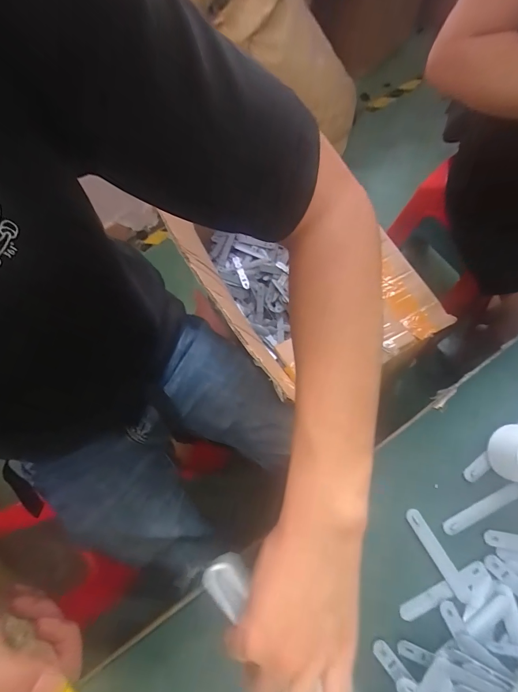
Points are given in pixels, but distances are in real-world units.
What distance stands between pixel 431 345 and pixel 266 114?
1027 millimetres

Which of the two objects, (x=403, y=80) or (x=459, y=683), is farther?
(x=403, y=80)

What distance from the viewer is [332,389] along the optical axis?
235 millimetres

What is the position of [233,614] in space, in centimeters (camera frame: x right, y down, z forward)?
(-2.0, 22.8, 25.0)

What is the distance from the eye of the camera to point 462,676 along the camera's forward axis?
24.7 centimetres

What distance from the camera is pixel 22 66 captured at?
23.3 centimetres

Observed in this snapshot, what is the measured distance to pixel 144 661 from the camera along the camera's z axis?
11.39 inches

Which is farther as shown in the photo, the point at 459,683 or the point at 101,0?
the point at 459,683

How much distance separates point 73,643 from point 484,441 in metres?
0.408

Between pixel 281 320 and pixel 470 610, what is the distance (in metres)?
0.547

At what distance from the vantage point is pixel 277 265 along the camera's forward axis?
2.388 ft

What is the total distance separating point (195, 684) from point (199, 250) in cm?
60.1

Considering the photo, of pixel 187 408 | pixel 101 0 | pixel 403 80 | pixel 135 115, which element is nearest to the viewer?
pixel 101 0

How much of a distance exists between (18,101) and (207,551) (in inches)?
23.61

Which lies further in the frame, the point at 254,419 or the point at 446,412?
the point at 254,419

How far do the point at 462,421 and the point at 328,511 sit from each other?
0.222m

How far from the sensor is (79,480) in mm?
473

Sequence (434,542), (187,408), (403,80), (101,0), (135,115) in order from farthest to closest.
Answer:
(403,80), (187,408), (434,542), (135,115), (101,0)

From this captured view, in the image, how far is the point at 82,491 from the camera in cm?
47.3

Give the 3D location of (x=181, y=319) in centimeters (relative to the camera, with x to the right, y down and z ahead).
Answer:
(-11.9, -3.4, 53.8)

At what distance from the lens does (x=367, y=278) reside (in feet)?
0.797

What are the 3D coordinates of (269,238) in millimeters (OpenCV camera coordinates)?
(9, -76, 258)

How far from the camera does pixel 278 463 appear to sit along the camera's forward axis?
51.9 centimetres
